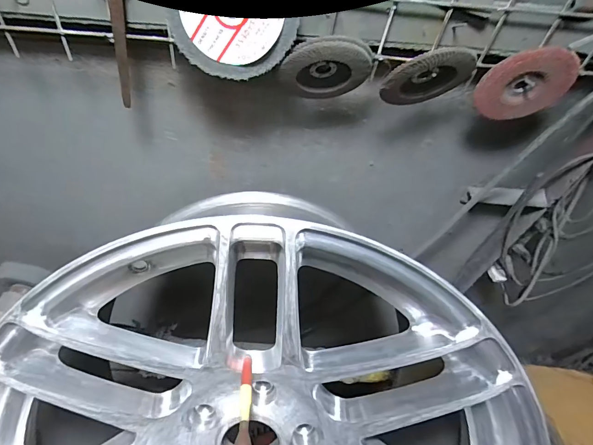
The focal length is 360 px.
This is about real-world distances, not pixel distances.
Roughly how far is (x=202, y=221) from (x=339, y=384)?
46.4 centimetres

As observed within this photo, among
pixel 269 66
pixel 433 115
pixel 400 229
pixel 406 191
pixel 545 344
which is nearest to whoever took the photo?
pixel 269 66

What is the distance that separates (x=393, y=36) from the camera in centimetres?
37.1

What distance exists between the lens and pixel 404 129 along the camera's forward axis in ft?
1.68

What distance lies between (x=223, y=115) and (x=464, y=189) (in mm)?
389

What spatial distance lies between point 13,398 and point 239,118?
0.39 meters

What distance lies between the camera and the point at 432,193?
1.961ft

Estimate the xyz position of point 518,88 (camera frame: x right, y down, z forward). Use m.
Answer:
(0.234, -0.142, 0.403)

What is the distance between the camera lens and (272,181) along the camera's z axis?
0.56 metres

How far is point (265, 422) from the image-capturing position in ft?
1.21

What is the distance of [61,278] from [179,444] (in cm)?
22.7

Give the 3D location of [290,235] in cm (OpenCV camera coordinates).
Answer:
(-0.5, 0.9, 26.5)

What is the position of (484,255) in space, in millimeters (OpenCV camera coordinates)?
(351, 62, 711)

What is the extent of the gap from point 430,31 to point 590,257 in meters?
0.69

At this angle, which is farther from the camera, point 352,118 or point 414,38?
point 352,118

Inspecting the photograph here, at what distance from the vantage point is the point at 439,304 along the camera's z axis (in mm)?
295

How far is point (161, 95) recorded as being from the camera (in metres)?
0.45

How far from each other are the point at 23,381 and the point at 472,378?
1.192 feet

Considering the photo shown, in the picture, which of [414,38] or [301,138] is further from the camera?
[301,138]

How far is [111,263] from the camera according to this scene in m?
0.26

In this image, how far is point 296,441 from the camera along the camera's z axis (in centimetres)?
38.4

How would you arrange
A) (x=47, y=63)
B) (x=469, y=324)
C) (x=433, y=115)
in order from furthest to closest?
(x=433, y=115), (x=47, y=63), (x=469, y=324)

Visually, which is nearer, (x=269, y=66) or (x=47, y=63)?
(x=269, y=66)
